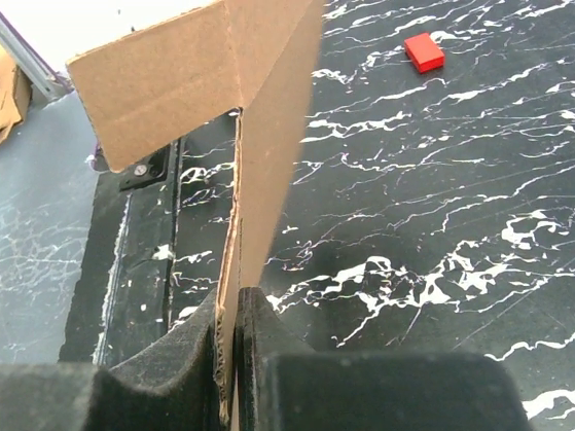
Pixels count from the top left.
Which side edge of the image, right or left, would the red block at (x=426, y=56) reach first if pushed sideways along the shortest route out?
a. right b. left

a. right

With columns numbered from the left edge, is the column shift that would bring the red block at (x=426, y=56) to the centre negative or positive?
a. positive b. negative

b. negative

